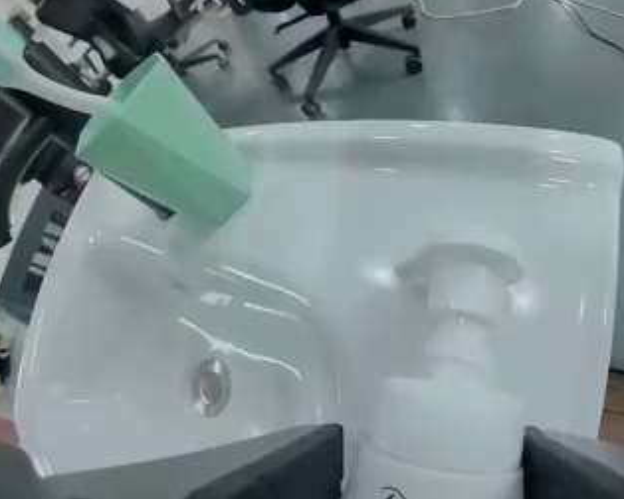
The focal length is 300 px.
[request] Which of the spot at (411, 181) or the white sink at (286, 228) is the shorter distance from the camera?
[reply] the spot at (411, 181)
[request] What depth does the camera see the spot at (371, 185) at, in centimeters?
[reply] 17.0 centimeters
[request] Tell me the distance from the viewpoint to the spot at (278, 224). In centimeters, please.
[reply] 19.6 centimeters
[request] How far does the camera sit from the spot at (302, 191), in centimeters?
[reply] 19.5 centimeters
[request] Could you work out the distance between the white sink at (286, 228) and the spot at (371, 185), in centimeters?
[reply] 5.8 centimeters
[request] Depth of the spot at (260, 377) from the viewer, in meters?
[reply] 0.204 meters
